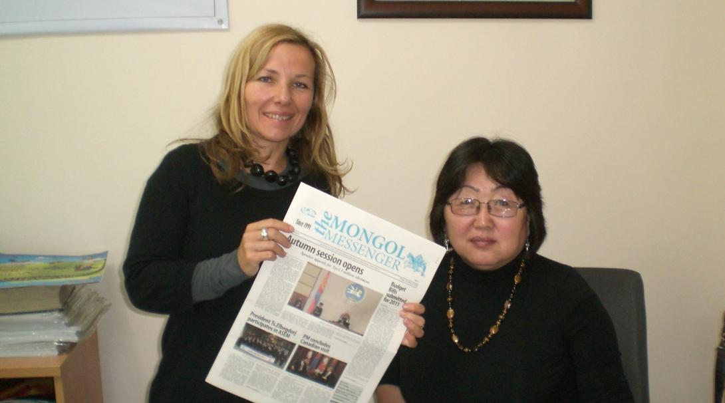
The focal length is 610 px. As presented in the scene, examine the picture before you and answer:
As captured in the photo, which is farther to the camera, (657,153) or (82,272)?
(657,153)

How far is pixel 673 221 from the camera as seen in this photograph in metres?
2.06

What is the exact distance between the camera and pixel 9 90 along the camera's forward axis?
1821 millimetres

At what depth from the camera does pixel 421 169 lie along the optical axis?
6.46ft

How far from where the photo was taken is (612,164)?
6.64 ft

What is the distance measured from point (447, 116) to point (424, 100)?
93 millimetres

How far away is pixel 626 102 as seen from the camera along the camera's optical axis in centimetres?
200

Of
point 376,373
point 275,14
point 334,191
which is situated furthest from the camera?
point 275,14

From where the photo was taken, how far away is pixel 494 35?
193 centimetres

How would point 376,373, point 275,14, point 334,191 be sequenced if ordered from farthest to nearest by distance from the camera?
point 275,14 → point 334,191 → point 376,373

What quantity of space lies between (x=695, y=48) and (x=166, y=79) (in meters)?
1.70

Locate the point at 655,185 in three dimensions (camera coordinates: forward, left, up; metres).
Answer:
(2.05, -0.98, 0.05)

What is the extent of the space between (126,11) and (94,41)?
5.4 inches

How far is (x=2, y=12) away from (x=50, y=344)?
0.98 meters

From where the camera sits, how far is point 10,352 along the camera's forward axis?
1506 mm

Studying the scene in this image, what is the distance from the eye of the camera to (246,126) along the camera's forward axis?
129 centimetres

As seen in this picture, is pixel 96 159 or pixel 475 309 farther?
pixel 96 159

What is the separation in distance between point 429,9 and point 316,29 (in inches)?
13.9

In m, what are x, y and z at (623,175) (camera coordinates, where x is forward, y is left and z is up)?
(2.03, -0.87, 0.09)

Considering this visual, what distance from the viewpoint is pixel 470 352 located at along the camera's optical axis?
50.3 inches

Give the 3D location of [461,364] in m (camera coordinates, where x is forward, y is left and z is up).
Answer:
(1.28, -0.21, -0.34)

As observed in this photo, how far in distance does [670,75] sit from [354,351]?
1.49 metres

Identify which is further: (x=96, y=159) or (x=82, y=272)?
(x=96, y=159)
